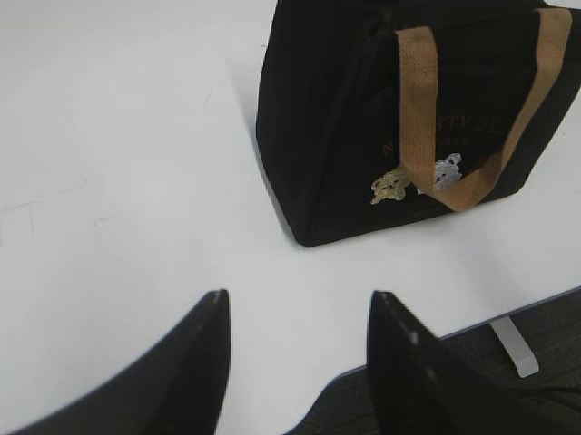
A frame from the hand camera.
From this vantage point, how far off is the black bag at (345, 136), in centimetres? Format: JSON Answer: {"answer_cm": 32.0}
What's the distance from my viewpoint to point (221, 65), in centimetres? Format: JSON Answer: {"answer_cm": 55.4}
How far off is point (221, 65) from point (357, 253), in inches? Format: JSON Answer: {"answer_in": 11.9}
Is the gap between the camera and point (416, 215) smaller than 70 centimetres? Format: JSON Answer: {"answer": true}
